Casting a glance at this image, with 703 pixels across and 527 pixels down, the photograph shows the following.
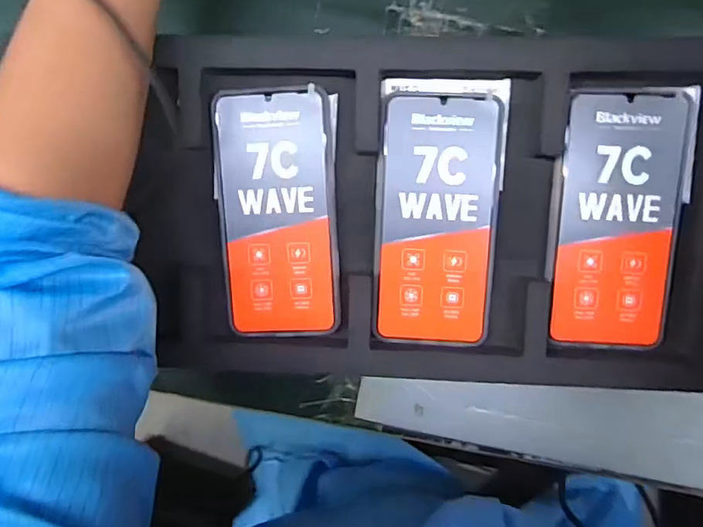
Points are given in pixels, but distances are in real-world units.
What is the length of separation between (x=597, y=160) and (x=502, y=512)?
0.230 m

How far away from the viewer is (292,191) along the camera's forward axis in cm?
34.2

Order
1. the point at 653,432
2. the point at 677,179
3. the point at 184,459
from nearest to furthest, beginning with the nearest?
the point at 677,179, the point at 653,432, the point at 184,459

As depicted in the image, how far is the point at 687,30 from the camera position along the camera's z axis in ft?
1.103

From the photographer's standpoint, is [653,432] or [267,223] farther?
[653,432]

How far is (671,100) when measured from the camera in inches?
12.51

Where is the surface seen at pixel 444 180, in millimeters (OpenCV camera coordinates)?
(61, -54, 335)

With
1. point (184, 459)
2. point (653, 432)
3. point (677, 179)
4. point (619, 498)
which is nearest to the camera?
point (677, 179)

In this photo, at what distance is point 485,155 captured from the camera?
13.06 inches

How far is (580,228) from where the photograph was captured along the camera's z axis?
1.093 ft

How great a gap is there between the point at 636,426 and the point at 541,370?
0.553ft

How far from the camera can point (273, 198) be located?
34.4 cm

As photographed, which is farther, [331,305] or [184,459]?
[184,459]

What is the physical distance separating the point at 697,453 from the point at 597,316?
0.167 metres

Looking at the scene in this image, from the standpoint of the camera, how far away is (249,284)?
353 mm

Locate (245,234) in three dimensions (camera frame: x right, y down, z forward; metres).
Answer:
(-0.072, -0.020, 0.349)

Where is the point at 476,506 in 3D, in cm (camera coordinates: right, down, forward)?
(7.8, 15.3, 32.2)

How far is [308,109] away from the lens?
33.4 cm

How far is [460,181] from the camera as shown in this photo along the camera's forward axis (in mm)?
334

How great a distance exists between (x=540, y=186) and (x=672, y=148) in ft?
0.267

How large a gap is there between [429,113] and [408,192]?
0.172ft

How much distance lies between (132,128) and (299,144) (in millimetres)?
101

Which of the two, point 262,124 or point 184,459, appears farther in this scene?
point 184,459
